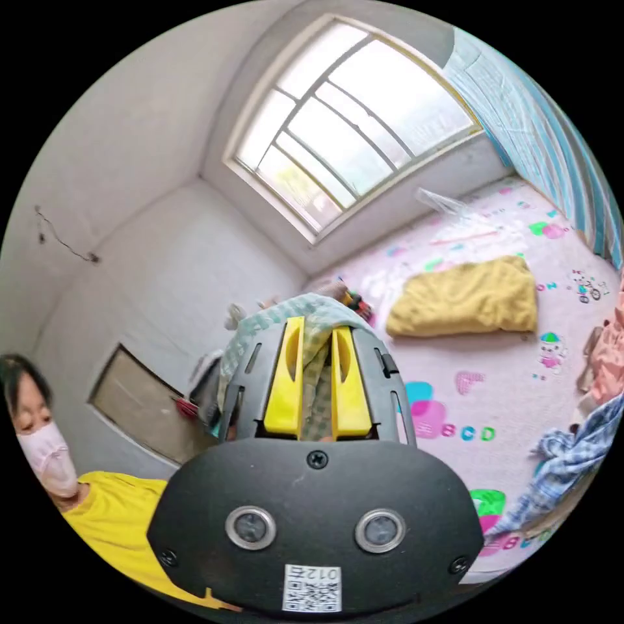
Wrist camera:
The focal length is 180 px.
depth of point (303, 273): 3.01m.
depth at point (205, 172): 2.04m.
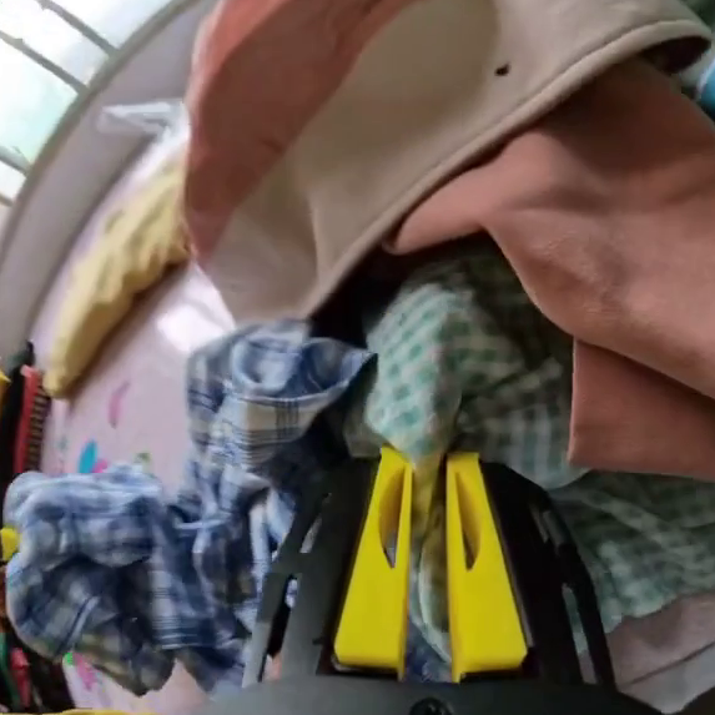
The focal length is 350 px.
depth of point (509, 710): 0.03m.
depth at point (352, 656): 0.05m.
